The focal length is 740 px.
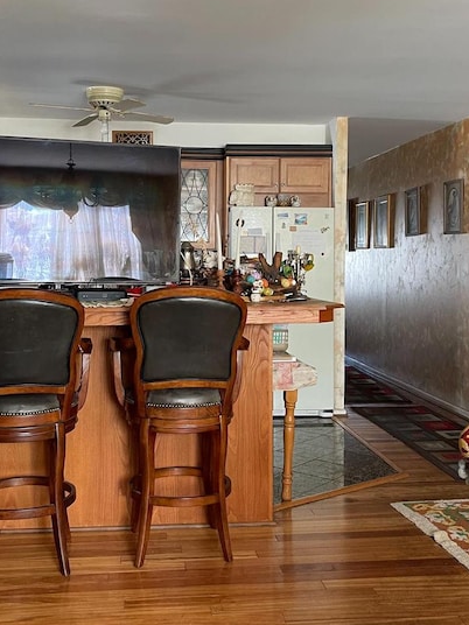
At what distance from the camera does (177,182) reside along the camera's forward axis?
12.8 ft

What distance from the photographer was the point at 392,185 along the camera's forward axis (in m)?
7.80

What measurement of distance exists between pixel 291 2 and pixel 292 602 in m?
2.52

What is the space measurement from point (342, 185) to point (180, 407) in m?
3.68

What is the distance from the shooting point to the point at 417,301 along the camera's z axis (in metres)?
7.12

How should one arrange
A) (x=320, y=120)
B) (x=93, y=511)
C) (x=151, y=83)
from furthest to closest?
(x=320, y=120), (x=151, y=83), (x=93, y=511)

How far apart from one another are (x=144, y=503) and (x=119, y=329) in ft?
2.64

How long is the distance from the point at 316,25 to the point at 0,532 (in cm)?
286

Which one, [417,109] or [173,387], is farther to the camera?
[417,109]

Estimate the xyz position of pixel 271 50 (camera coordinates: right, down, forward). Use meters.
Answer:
(0.21, -1.48, 4.10)

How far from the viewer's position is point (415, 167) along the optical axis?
7106mm

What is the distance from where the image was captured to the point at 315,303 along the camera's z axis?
135 inches

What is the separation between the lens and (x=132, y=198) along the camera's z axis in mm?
3873

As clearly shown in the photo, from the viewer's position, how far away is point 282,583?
2.90 meters

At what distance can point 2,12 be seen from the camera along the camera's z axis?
3.44 metres

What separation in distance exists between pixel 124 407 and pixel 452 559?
1.51m

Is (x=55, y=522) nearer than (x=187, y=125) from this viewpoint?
Yes

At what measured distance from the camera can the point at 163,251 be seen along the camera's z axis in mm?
3944

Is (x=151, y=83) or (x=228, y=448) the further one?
(x=151, y=83)

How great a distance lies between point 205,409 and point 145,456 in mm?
321

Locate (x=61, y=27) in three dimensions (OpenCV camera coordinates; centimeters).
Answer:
(-89, -146, 368)

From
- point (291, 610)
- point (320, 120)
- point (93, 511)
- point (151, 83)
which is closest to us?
point (291, 610)

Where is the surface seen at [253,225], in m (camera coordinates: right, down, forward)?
(0.15, -0.70, 5.92)
